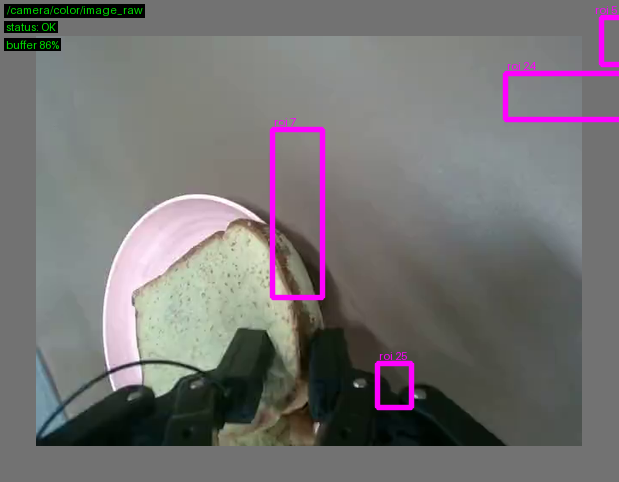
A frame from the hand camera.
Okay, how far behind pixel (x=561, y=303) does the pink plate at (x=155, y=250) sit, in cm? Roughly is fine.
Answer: ~10 cm
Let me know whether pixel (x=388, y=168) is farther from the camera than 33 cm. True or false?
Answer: false
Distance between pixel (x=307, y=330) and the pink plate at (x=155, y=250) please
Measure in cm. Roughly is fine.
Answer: ~15 cm
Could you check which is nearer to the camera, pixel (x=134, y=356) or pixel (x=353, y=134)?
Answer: pixel (x=353, y=134)
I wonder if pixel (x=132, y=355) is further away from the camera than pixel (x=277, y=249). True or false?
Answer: true
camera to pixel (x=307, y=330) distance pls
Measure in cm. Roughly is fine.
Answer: ~16 cm
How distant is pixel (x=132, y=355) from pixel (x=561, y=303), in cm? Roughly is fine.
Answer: ~29 cm
